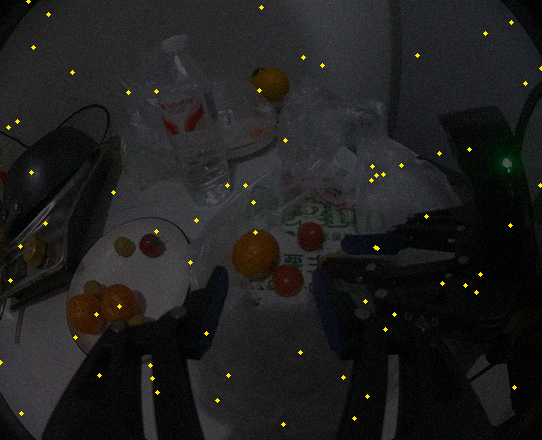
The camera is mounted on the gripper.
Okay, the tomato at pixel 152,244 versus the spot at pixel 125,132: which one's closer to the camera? The tomato at pixel 152,244
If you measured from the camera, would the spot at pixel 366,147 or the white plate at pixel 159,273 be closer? The white plate at pixel 159,273
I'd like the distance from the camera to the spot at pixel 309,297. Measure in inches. 7.1 in
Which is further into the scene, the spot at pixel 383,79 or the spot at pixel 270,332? The spot at pixel 383,79
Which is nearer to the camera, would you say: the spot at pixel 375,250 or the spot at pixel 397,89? The spot at pixel 375,250
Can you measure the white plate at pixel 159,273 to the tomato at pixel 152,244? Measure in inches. 1.3 in
